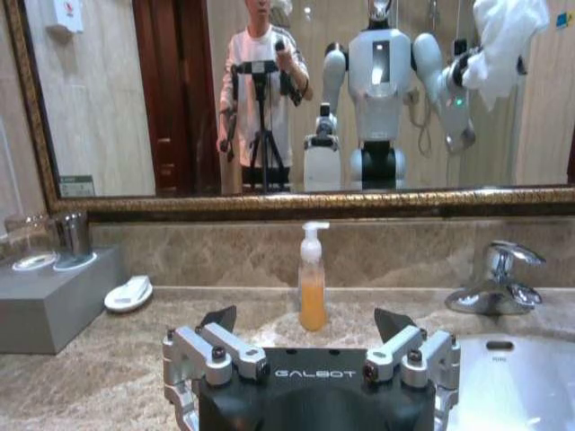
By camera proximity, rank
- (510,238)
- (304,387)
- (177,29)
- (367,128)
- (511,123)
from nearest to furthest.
(304,387) < (510,238) < (367,128) < (177,29) < (511,123)

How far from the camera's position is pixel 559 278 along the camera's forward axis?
62.1cm

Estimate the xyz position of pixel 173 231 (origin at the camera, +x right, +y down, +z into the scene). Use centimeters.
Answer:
(-28.3, 2.2, 68.8)

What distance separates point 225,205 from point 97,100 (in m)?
0.664

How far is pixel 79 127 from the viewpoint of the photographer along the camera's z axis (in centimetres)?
91.0

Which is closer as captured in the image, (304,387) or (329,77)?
(304,387)

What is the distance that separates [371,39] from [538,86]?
141.5cm

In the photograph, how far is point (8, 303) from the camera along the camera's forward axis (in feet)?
1.719

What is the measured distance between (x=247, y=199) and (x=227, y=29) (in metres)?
1.626

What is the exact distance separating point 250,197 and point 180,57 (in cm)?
157.4

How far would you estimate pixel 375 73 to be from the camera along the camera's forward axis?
126.2 cm

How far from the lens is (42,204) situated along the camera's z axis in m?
0.711

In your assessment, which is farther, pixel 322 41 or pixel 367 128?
pixel 322 41

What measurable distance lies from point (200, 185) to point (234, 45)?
75.1 centimetres

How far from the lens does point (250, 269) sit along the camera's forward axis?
2.249ft

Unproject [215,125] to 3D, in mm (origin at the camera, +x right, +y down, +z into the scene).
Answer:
(-530, -478, 1979)

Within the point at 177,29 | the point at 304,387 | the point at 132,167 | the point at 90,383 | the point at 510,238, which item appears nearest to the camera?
the point at 304,387

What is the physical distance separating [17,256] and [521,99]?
2720mm

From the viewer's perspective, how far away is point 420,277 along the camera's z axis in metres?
0.651

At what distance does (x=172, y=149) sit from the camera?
198.1 cm

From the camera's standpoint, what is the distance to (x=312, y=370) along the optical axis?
5.02 inches

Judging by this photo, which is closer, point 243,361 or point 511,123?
point 243,361

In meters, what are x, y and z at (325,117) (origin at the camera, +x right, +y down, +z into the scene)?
(0.128, -0.300, 1.145)
